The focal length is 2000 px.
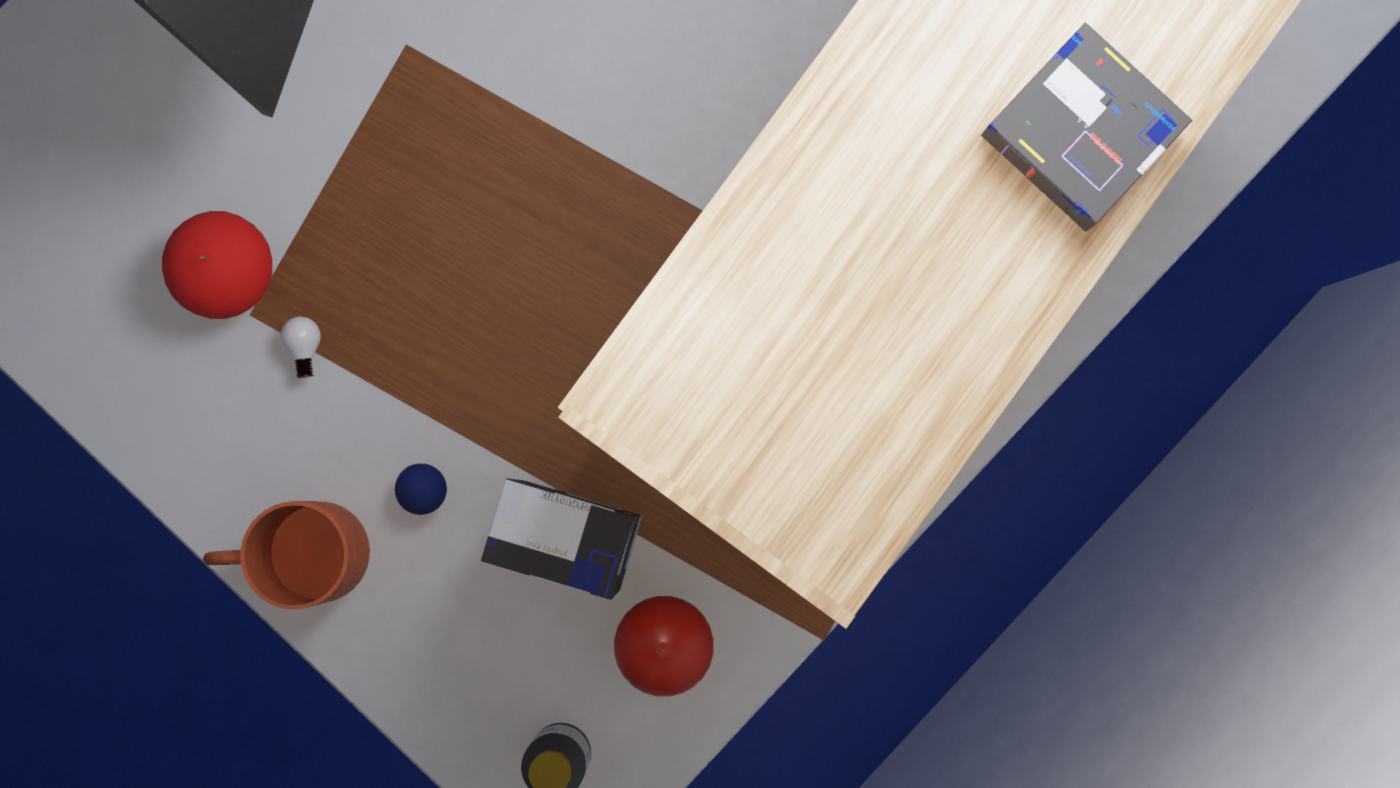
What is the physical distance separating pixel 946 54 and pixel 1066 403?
139.9cm

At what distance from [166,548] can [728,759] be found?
0.737 meters

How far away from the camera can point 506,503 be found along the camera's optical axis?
1.400m

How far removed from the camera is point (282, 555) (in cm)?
155.2

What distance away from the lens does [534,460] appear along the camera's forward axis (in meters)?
1.560

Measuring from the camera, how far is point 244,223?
4.972ft

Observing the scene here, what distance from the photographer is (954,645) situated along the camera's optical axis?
2.458 meters

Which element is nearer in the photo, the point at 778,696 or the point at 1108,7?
the point at 1108,7

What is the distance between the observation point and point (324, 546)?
5.094 feet

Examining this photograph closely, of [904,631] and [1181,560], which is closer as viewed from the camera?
[1181,560]

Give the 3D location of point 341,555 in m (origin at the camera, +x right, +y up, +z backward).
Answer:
(-0.278, -0.125, -1.552)

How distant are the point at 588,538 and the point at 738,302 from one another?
13.16 inches

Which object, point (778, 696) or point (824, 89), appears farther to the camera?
point (778, 696)

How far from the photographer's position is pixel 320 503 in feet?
4.921

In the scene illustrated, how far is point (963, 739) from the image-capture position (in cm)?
215.1

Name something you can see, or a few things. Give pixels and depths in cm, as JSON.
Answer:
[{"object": "bottle", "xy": [556, 757], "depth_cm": 143.2}]

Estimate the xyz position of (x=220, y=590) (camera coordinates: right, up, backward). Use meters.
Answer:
(-0.589, -0.241, -2.461)

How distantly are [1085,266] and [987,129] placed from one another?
9.6 cm
